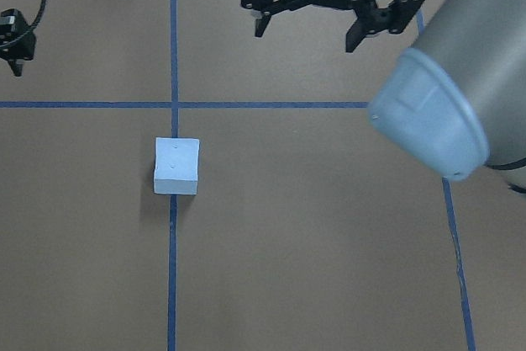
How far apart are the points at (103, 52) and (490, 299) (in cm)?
66.5
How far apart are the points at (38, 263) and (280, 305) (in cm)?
33.6
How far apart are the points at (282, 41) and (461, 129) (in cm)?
64.4
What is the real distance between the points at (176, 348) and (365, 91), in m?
0.482
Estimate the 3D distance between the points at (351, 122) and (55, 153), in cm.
44.7
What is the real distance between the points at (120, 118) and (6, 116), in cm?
17.3
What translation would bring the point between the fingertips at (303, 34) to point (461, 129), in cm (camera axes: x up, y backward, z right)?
-11.2, 25.4, 3.7
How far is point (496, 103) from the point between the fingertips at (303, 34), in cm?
28.1
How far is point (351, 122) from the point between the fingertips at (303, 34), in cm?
34.7
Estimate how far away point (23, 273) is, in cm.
80.4
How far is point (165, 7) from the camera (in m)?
0.970
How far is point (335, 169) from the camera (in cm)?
86.2
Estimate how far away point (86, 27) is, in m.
0.946
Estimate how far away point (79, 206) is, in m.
0.842
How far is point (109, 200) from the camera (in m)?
0.846
